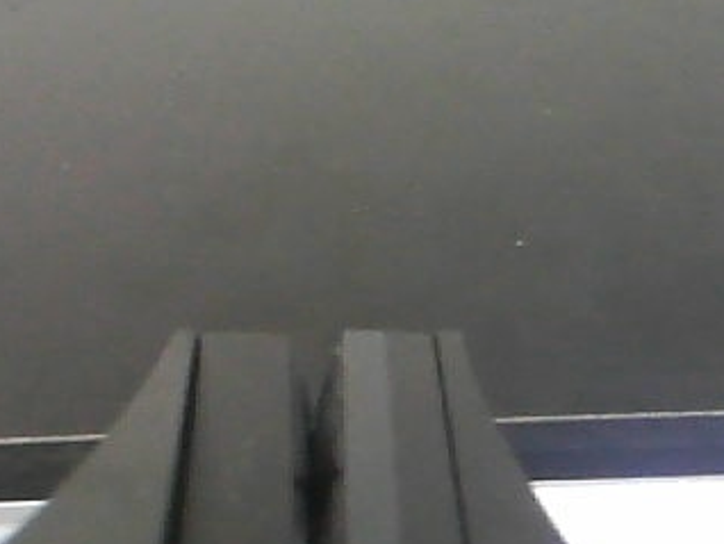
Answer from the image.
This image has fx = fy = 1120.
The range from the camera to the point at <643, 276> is 31.5 cm.
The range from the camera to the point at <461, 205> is 34.0 cm.
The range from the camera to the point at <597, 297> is 30.9 cm.
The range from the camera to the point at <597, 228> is 32.9 cm.
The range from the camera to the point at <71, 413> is 29.1 cm.
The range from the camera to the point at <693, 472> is 28.9 cm.
